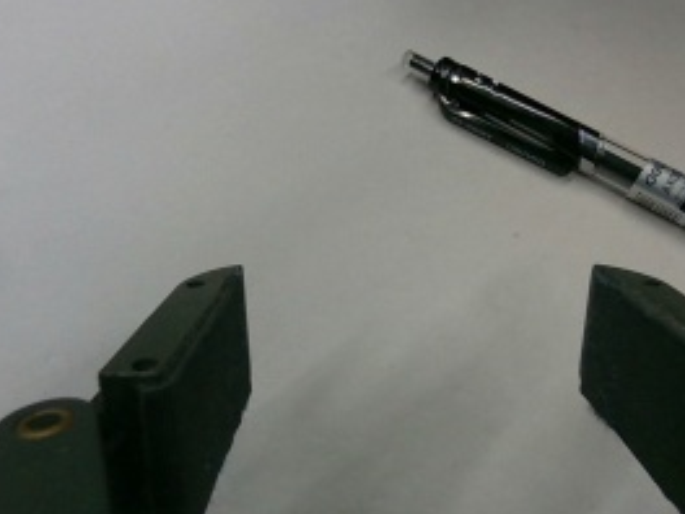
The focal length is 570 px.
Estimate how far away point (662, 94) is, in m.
0.18
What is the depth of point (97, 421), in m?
0.07
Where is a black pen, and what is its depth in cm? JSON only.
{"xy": [481, 105], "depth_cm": 16.1}
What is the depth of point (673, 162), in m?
0.16
